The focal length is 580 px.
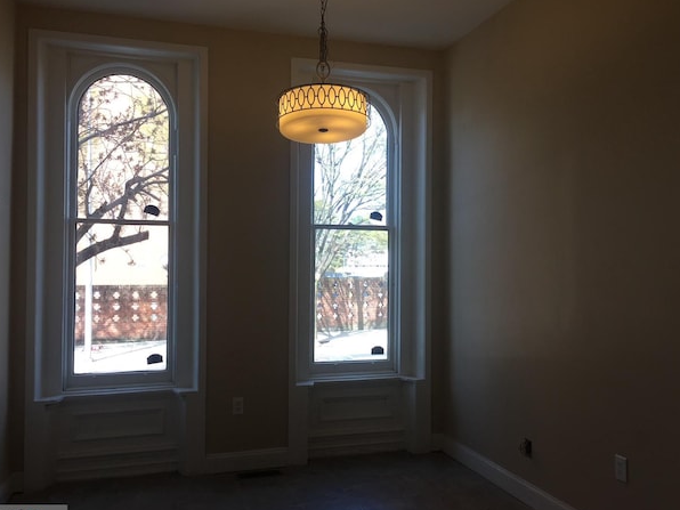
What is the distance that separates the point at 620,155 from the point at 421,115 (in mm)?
1811

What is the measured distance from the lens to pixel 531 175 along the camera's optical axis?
3281mm

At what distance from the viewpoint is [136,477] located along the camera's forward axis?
12.0 feet

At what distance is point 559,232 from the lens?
3.04 metres

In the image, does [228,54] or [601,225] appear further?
[228,54]

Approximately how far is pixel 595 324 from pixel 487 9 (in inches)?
79.6

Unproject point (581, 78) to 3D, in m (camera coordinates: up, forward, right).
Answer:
(0.88, 2.91, 1.20)

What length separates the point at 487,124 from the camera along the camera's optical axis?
3.71 metres

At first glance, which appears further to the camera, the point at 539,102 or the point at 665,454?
the point at 539,102

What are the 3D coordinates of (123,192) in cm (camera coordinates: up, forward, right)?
(41, 379, -140)

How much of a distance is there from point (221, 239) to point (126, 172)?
75 cm

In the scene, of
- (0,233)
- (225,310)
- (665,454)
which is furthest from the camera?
(225,310)

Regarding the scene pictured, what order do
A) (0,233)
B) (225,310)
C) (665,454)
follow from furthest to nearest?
(225,310), (0,233), (665,454)

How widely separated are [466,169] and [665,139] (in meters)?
1.61

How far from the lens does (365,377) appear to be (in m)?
4.17

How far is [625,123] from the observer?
8.63 ft

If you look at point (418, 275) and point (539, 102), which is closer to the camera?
point (539, 102)

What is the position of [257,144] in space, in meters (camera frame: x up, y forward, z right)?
(0.73, 3.87, -0.55)

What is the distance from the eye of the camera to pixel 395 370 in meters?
4.28

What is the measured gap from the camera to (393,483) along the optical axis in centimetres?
357

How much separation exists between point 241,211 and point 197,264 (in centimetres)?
44

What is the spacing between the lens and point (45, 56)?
3.59 metres

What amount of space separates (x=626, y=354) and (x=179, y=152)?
287cm
